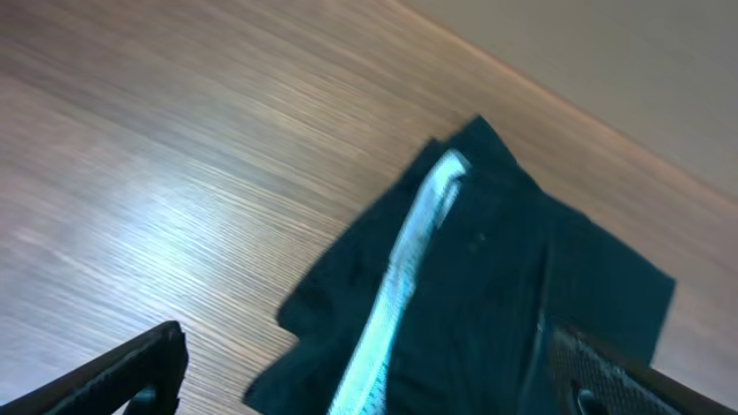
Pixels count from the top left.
(1) Give the horizontal offset in the image from the fingertips to the dark fabric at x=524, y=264.
Solution: 5.4 inches right
(2) How far from the camera would you say the dark fabric is?
Solution: About 13.0 inches
